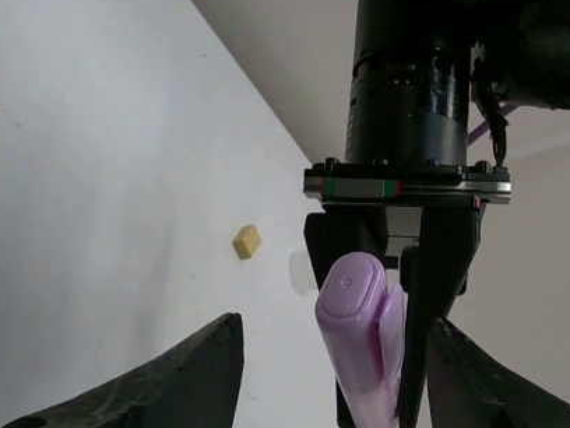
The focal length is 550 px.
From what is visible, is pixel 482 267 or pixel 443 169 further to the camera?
pixel 482 267

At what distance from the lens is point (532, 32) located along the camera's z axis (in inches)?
9.44

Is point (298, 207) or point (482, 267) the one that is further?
point (482, 267)

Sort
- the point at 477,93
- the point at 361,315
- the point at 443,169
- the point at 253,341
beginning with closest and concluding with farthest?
the point at 361,315 → the point at 443,169 → the point at 477,93 → the point at 253,341

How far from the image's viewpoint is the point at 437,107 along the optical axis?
23.3 centimetres

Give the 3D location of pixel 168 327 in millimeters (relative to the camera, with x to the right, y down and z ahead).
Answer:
(-90, 89, 436)

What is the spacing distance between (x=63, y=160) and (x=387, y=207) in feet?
0.855

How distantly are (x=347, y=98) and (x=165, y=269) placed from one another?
1.409ft

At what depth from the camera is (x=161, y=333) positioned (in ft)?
1.404

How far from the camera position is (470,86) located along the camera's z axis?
10.15 inches

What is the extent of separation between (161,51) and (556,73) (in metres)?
0.375

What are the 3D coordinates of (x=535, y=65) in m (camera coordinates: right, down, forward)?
(0.114, -0.068, 0.242)

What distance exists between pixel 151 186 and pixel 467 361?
391mm

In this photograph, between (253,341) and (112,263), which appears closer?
(112,263)

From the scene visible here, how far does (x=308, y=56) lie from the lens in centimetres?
72.3

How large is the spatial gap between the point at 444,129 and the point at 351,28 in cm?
48.9

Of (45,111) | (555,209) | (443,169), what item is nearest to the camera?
(443,169)

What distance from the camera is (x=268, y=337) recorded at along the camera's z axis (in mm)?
574

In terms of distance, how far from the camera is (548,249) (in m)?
0.766

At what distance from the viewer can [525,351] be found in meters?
0.710

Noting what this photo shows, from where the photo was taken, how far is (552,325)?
27.92 inches

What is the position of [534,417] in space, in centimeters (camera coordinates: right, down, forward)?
(3.6, 2.9, 7.4)

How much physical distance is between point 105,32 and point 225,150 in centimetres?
17.0
